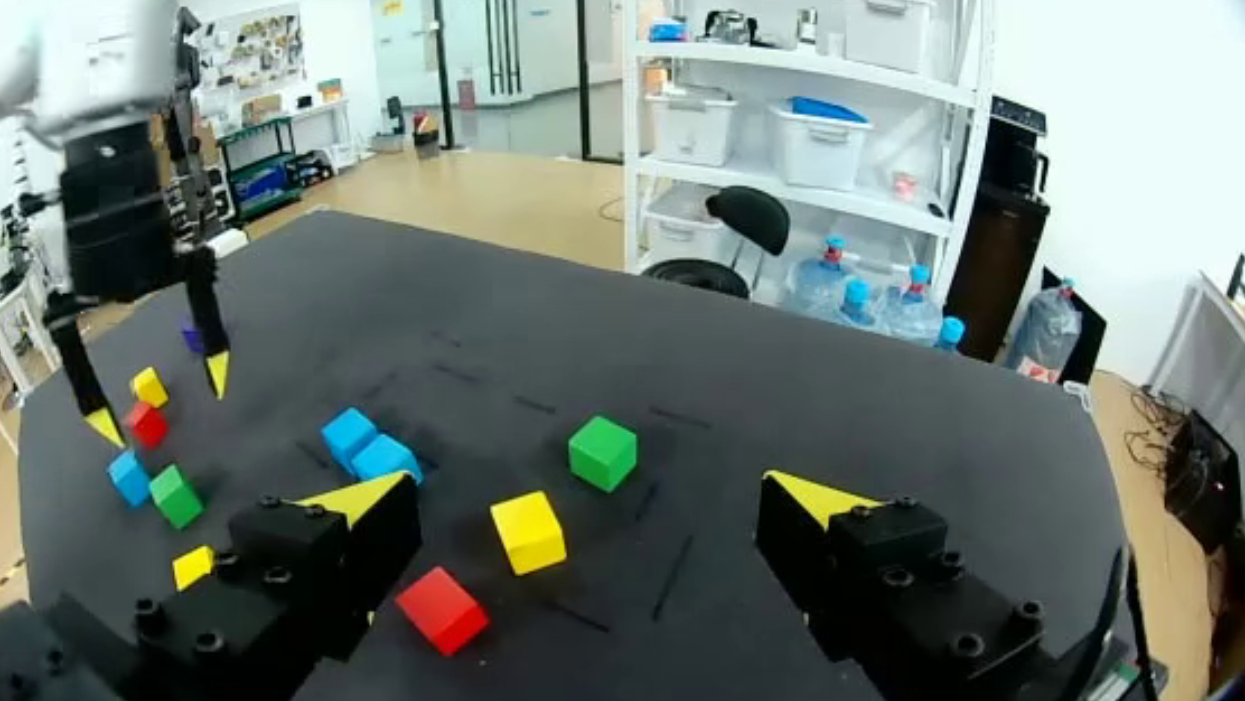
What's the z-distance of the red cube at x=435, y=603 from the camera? Roughly 18.1 cm.
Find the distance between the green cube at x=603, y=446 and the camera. Roughly 26.9 cm.
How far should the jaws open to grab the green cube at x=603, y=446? Roughly 4.2 cm.
